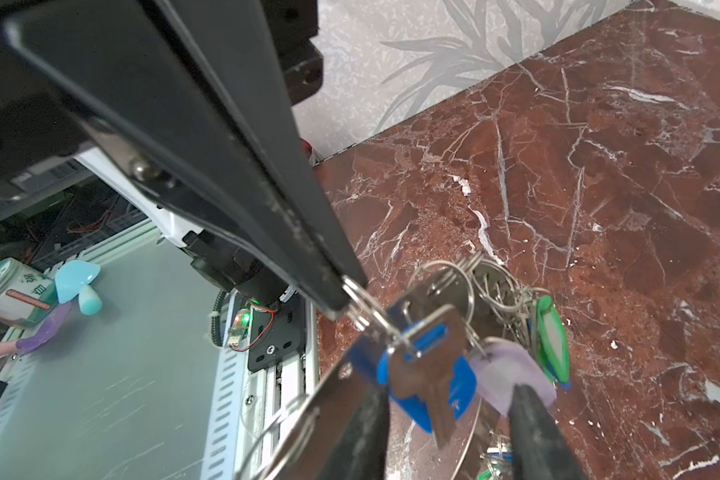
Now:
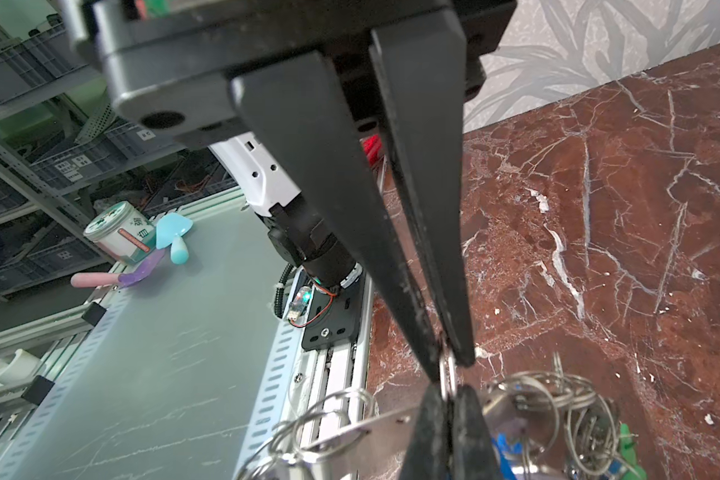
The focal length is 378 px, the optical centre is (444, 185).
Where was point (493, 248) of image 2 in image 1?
[425, 235]
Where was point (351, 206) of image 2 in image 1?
moved
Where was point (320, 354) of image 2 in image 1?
[269, 372]
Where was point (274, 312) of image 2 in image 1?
[213, 341]
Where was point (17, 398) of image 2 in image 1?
out of view
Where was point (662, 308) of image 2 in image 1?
[571, 261]
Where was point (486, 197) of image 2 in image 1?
[413, 189]
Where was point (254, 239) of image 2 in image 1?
[176, 272]
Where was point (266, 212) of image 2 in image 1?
[181, 242]
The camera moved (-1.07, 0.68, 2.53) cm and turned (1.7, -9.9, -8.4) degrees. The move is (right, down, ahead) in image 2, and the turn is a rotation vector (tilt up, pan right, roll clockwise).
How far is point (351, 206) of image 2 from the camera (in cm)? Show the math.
Match in image 1: it moved, so can't triangulate
Depth ≈ 8.2 cm
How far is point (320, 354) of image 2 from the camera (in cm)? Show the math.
Match in image 1: (269, 372)
Lens distortion: small, but non-square pixels can throw off triangulation
Depth ≈ 43.5 cm
